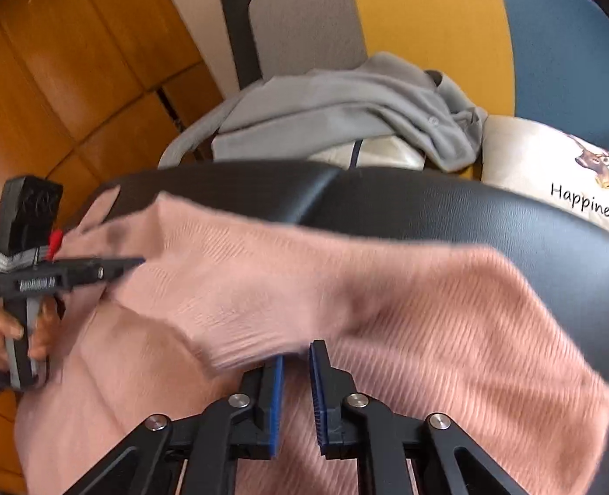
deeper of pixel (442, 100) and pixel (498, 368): pixel (442, 100)
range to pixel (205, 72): 113 centimeters
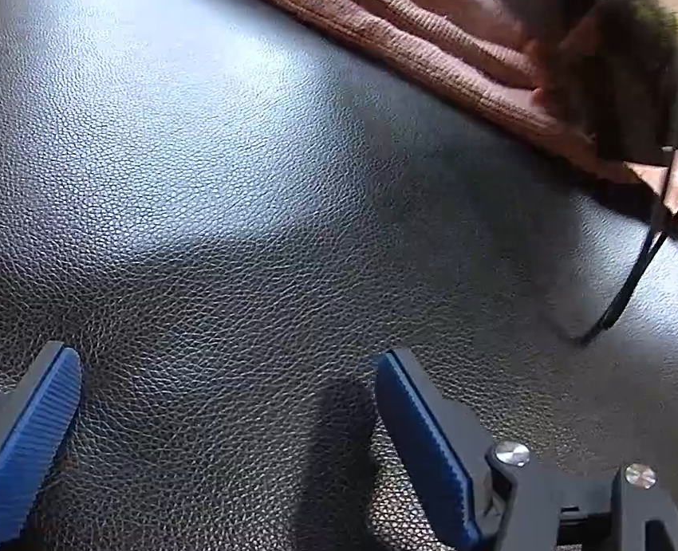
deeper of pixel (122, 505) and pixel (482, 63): pixel (482, 63)
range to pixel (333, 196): 19 centimeters
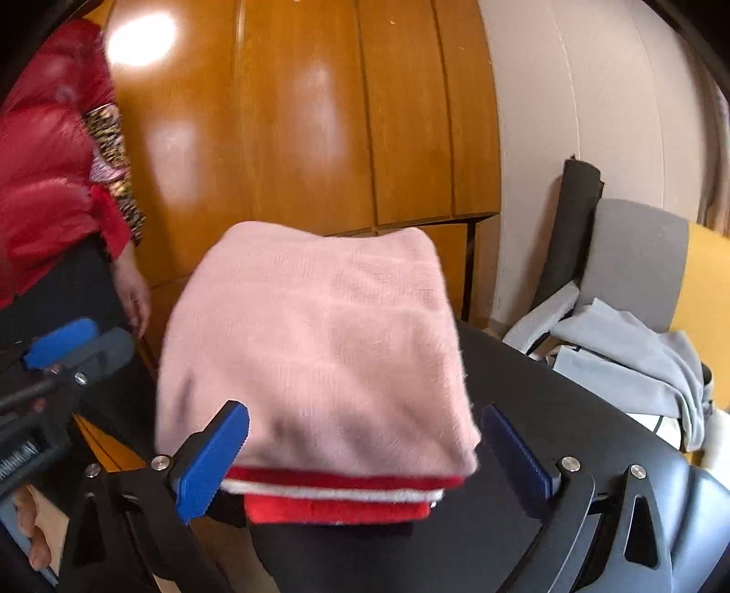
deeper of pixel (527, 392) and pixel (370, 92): pixel (370, 92)
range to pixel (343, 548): 24 centimeters
